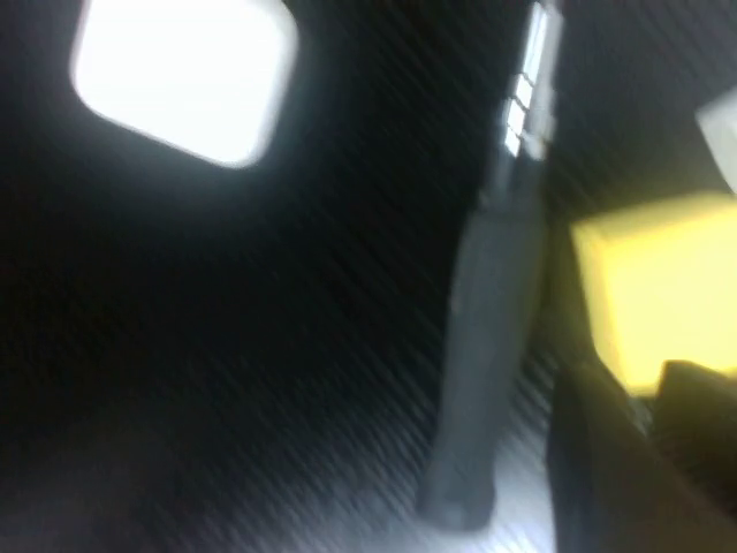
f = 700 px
Less than 40 centimetres from the camera: is that where the spot at [146, 455] is? yes
Judging from the image, how far is the spot at [445, 348] from the spot at [196, 355]? (in centimeters) Roughly is fine. 7 centimetres
depth of the spot at [33, 43]
(in centimeters) Roughly is fine. 19 centimetres
What's the range from the camera to the spot at [31, 89]? (in centimeters) Roughly is fine. 20 centimetres
Along the viewing direction, how far away is the spot at [469, 489]? (in centimeters) Roughly is fine. 20 centimetres
How far back from the lens is the spot at [590, 70]? (in centimeters) Roughly is fine. 18 centimetres
I want to know how far the spot at [445, 348] is from the camera. (in centimeters) Roughly is fine. 19 centimetres
